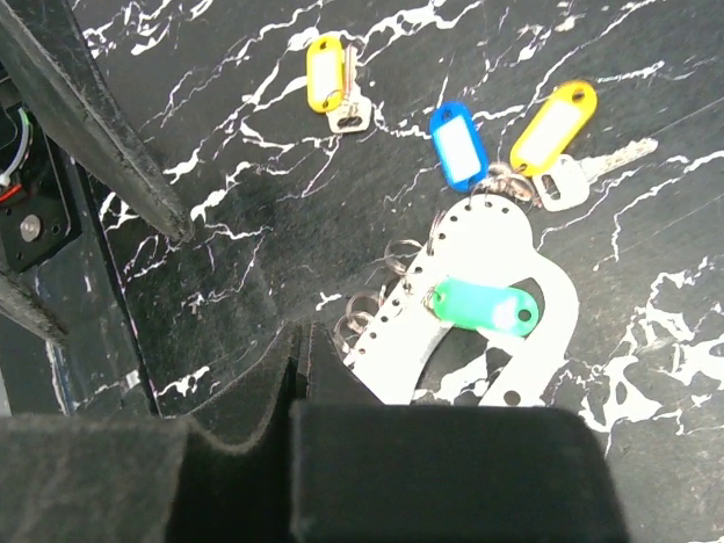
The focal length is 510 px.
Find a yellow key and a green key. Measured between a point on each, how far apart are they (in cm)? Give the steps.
Yellow key: pixel (565, 111), depth ≈ 23.4 cm
Green key: pixel (480, 308), depth ≈ 23.4 cm
Offset across the image ≈ 10.0 cm
Depth offset = 23.4 − 23.4 = 0.0 cm
Straight-line distance = √(offset across the image² + depth offset²) = √(10.0² + 0.0²) = 10.0 cm
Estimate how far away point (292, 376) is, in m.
0.099
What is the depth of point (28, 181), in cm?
38.4
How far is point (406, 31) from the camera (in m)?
0.280
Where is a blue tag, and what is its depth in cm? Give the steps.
Pixel: (460, 149)
Edge pixels: (438, 153), (478, 139)
Size in the image = √((478 − 438)² + (153 − 139)²) = 42 px
Actual size ≈ 2.1 cm
Depth = focal length × actual size / size in the image = 510 × 2.1 / 42 = 25.5 cm
